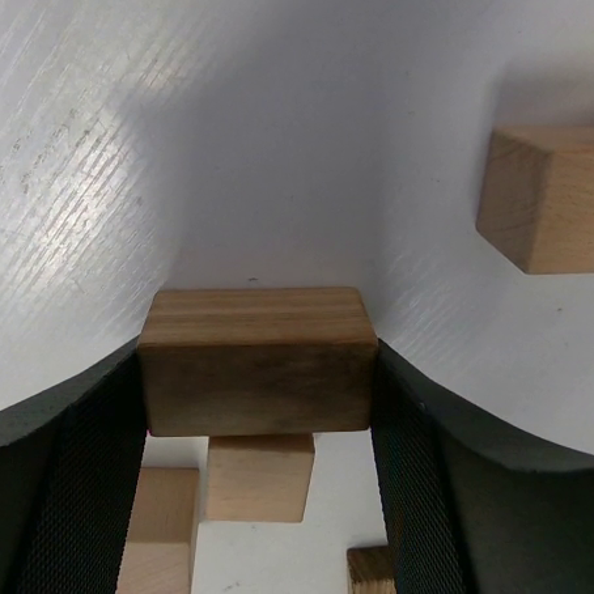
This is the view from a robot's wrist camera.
> When you look at this photo, can you tell me which of the two, the brown wood block at (278, 361) or the marked cube at (158, 555), is positioned farther away from the camera that took it? Reply in plain English.
the marked cube
> Longest side of the brown wood block at (278, 361) — how long? Give it in centimeters. Reply in plain English.
6 cm, roughly.
> Before I do anything, I need to know how wide the brown wood block at (278, 361) is. Give it in centimeters. Reply in plain English.
Looks like 4 cm.
> What is the distance between the camera and the plain cube at (258, 475)? Give it in centimeters. Reply in plain English.
14 cm.
> Tell me how wide the plain cube at (258, 475) is. Give it in centimeters. Reply in plain English.
Roughly 3 cm.
> If you measured straight from the plain cube at (258, 475) to the marked cube at (158, 555) with a ruler, what would you get? Give it in centimeters. Reply in plain English.
About 5 cm apart.
